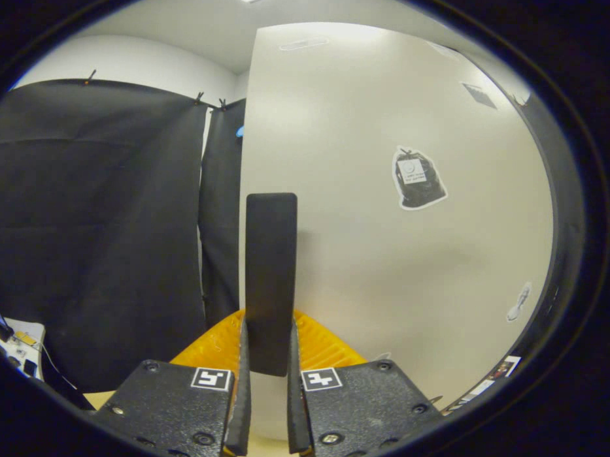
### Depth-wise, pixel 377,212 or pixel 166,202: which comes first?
pixel 377,212

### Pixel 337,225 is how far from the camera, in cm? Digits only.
16.3

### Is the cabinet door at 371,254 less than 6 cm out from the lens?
nope

